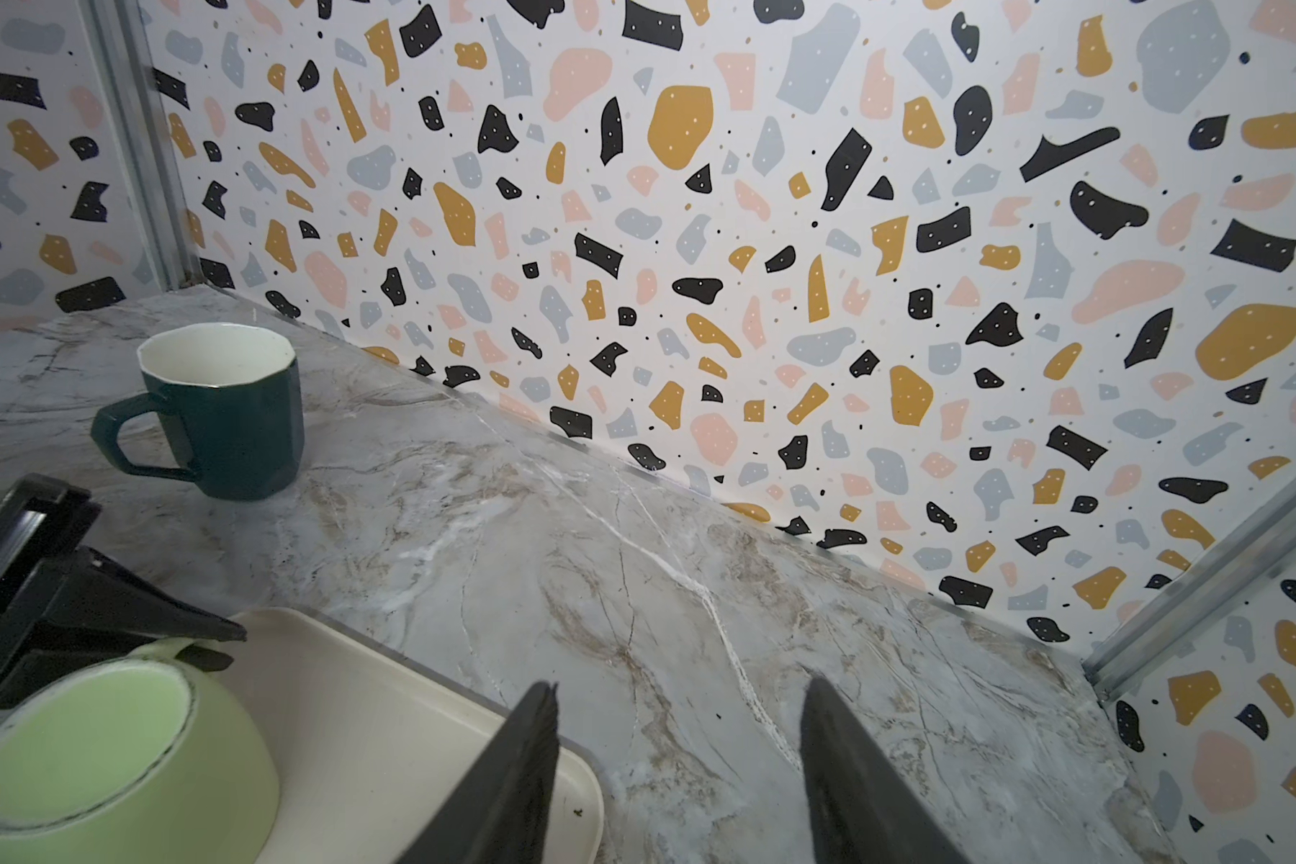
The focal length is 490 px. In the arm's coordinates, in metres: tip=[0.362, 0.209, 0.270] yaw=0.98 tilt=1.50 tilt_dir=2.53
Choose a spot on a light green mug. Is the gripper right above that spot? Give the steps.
Light green mug: at (137, 766)
Spot straight below the gripper: below the picture
Error right in the picture ≈ -0.175 m
Error up in the picture ≈ 0.045 m
Picture right, in the arm's axes = (cos(yaw), sin(yaw)) = (cos(0.98), sin(0.98)) = (0.557, 0.830)
Picture up, in the arm's axes = (-sin(yaw), cos(yaw)) = (-0.830, 0.557)
Move = error right × picture right + error up × picture up = -0.175 × (0.557, 0.830) + 0.045 × (-0.830, 0.557) = (-0.135, -0.120) m
Goal = tip + move = (0.362, 0.209) + (-0.135, -0.120) = (0.227, 0.089) m
Distance to move = √((-0.135)² + (-0.120)²) = 0.181 m
Lined up (within 0.02 m)? 0.181 ≥ 0.02, so no
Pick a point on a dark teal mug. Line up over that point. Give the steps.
Dark teal mug: at (223, 394)
Spot straight below the gripper: below the picture
Error right in the picture ≈ -0.277 m
Error up in the picture ≈ 0.237 m
Picture right, in the arm's axes = (cos(yaw), sin(yaw)) = (cos(0.98), sin(0.98)) = (0.557, 0.830)
Picture up, in the arm's axes = (-sin(yaw), cos(yaw)) = (-0.830, 0.557)
Move = error right × picture right + error up × picture up = -0.277 × (0.557, 0.830) + 0.237 × (-0.830, 0.557) = (-0.351, -0.098) m
Goal = tip + move = (0.362, 0.209) + (-0.351, -0.098) = (0.011, 0.111) m
Distance to move = √((-0.351)² + (-0.098)²) = 0.364 m
Lined up before the move (within 0.02 m)? 0.364 ≥ 0.02, so no
